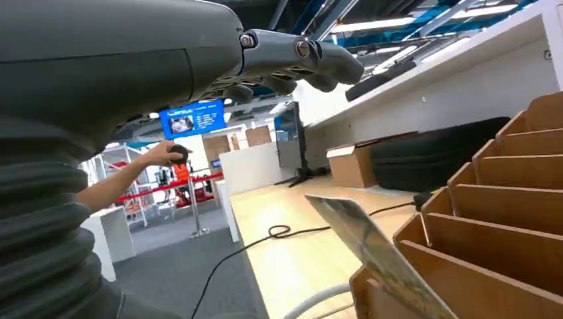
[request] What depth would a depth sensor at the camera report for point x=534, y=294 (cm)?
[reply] 8.9 centimeters
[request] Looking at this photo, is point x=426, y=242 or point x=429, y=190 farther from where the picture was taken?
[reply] Point x=429, y=190
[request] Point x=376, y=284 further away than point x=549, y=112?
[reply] No
